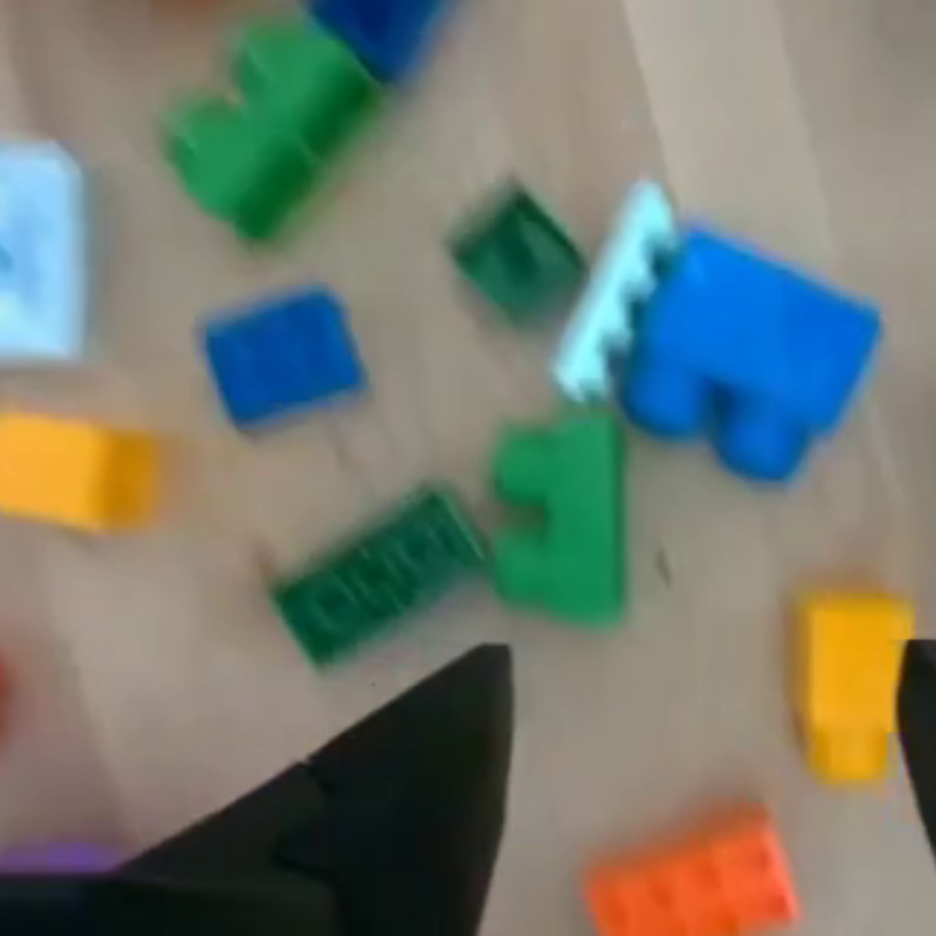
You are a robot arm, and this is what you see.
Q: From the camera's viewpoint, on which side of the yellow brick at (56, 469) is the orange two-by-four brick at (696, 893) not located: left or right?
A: left
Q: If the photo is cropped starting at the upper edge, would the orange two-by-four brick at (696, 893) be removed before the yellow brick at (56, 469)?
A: no
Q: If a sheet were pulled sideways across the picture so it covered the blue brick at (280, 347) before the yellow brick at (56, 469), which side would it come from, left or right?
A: right
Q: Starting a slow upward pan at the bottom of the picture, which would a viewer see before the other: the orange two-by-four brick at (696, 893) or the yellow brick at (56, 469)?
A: the orange two-by-four brick
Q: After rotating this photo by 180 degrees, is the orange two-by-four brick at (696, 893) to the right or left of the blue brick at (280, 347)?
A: left
